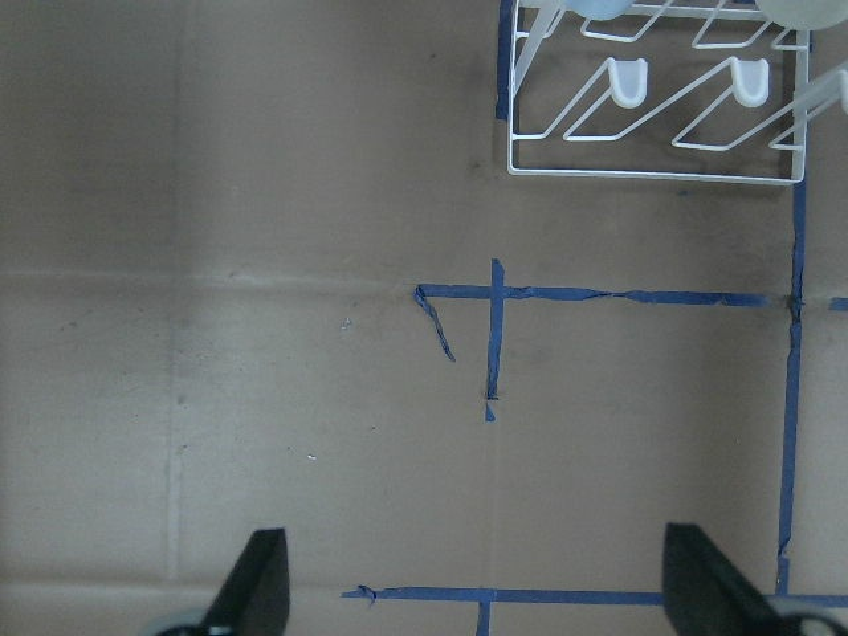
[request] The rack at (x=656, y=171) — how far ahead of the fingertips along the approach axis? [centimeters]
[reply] 34.1 cm
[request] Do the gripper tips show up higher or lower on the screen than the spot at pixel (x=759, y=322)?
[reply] Lower
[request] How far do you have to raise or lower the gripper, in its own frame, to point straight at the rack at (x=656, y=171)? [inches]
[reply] Up by 5.4 in
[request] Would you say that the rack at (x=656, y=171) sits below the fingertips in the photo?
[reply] No
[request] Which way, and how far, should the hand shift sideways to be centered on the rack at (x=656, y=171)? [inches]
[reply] Right by 6.6 in
